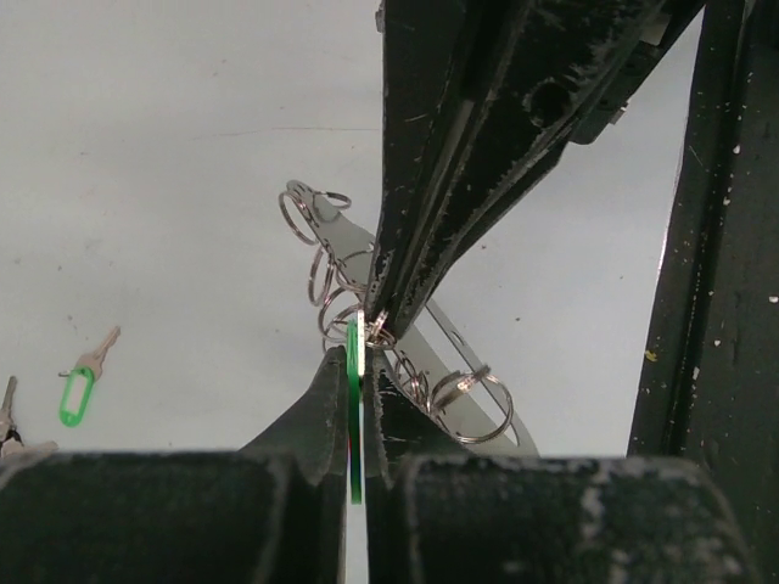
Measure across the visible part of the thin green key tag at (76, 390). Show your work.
Physical size ~ 4.8 cm
Edge pixels: (66, 425), (84, 367)
Size in the image = sqrt((84 - 66)**2 + (425 - 367)**2) = 61 px
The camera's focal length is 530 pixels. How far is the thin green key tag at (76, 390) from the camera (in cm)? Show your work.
Depth = focal length * physical size / size in the image = 530 * 4.8 / 61 = 41.7 cm
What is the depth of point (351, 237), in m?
0.195
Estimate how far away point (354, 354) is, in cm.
12.9
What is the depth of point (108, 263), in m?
0.432
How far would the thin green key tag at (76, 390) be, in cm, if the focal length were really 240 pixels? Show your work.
Depth = focal length * physical size / size in the image = 240 * 4.8 / 61 = 18.9 cm
